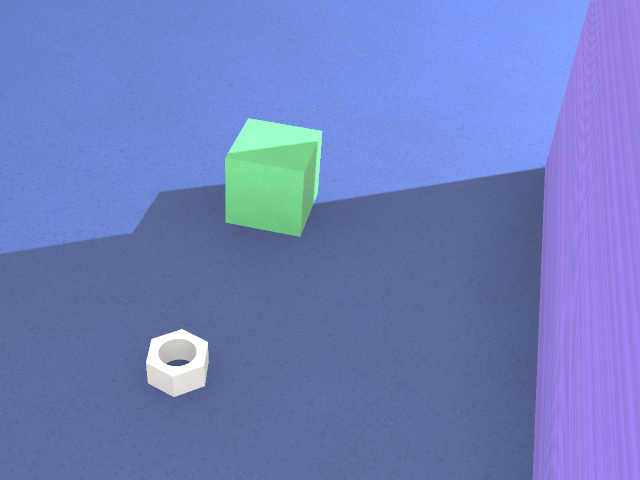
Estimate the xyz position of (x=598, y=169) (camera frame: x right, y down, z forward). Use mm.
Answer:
(84, -21, 259)

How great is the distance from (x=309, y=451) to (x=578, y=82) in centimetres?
18.4

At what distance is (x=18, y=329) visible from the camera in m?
0.308

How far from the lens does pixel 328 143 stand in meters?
0.418

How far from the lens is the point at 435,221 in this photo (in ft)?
1.227

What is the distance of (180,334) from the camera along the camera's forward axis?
29.7 centimetres

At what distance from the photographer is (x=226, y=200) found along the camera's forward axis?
35.7 cm

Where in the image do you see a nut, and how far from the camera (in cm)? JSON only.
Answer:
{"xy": [177, 350], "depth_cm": 29.8}

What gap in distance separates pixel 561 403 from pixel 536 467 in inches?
1.30

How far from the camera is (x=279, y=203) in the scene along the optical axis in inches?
13.84

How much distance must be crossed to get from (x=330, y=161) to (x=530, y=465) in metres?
0.181

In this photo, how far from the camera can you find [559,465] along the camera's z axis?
230mm

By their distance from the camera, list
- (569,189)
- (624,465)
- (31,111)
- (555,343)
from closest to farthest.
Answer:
(624,465)
(555,343)
(569,189)
(31,111)

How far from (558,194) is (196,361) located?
0.158 meters

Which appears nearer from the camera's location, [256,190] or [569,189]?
[569,189]

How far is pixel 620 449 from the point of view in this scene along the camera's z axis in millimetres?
169

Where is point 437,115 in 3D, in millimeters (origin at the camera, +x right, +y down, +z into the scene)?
(61, -64, 446)

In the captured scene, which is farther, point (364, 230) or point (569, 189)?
point (364, 230)
